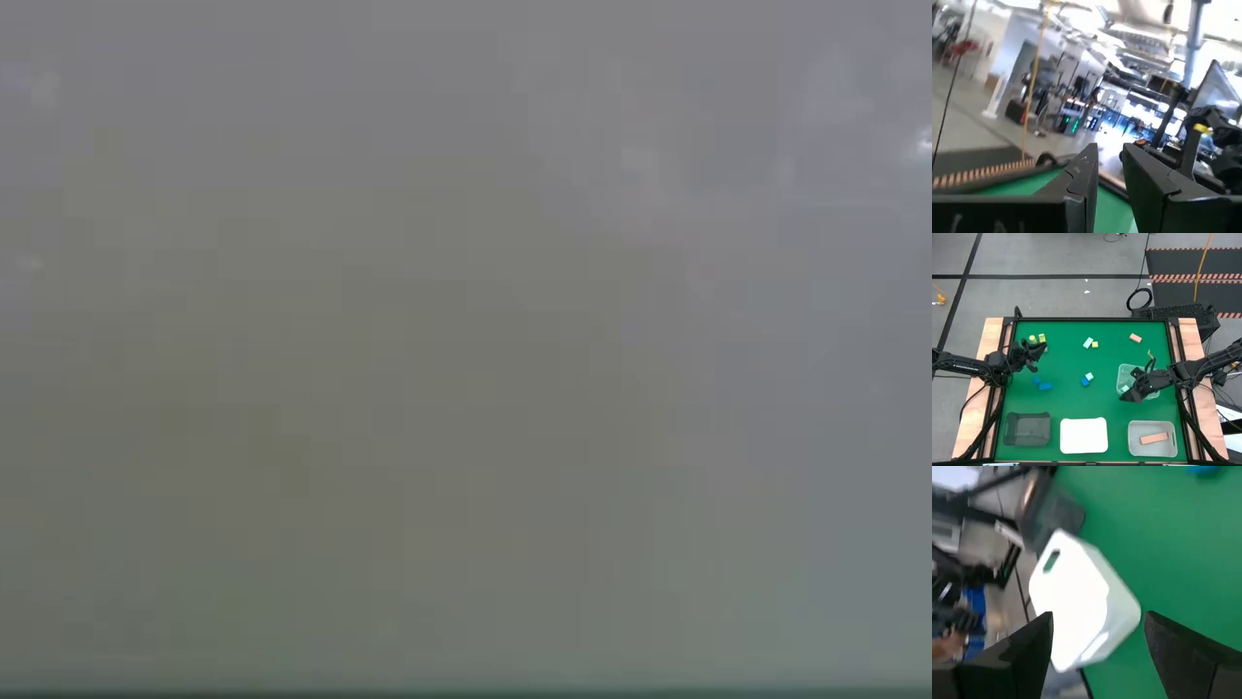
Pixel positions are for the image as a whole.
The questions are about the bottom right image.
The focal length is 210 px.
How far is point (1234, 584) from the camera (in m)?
0.23
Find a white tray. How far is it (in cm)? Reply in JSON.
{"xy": [1083, 604], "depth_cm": 38.9}
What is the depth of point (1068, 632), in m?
0.37
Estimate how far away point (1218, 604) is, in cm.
23.8
